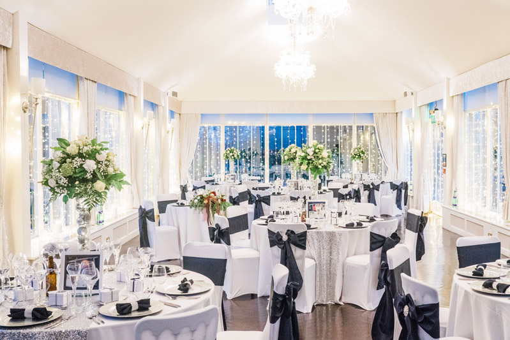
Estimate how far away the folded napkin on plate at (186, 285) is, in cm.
315.8
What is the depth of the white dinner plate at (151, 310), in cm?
275.6
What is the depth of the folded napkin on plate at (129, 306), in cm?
278.3
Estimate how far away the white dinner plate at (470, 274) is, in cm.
361.3
